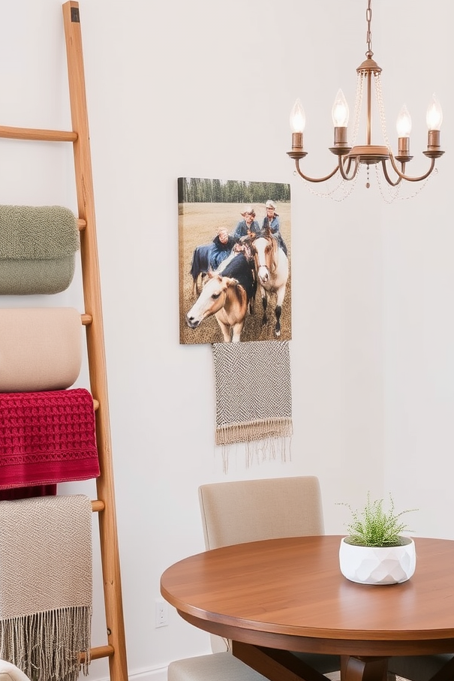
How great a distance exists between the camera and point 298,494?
11.5ft

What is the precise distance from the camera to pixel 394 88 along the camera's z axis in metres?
4.43

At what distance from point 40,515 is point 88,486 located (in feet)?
1.34

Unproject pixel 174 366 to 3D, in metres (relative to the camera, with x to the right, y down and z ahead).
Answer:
(-0.20, 0.10, 3.94)

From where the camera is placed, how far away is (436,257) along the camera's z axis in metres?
4.30

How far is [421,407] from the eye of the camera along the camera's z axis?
14.3 ft

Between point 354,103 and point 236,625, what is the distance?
255 centimetres

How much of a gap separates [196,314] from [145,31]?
1046 mm

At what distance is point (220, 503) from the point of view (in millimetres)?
3341

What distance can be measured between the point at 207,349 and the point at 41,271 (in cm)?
85

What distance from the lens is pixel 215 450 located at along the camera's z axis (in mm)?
4055

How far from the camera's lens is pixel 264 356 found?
415cm

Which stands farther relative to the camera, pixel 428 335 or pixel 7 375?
pixel 428 335

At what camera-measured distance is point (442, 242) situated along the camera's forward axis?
428 centimetres

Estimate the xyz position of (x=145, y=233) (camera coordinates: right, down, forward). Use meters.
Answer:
(-0.30, -0.39, 3.86)

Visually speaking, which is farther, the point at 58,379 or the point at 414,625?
the point at 58,379

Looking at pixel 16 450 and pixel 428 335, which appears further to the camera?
pixel 428 335

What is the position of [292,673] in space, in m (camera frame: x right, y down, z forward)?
(0.17, 0.85, 2.69)

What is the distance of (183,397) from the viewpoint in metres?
3.97

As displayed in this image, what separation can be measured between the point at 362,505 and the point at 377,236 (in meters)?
1.15

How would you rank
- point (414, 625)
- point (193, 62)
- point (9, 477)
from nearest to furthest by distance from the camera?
1. point (414, 625)
2. point (9, 477)
3. point (193, 62)

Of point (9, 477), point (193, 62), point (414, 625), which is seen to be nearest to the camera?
point (414, 625)

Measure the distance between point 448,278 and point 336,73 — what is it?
97 cm
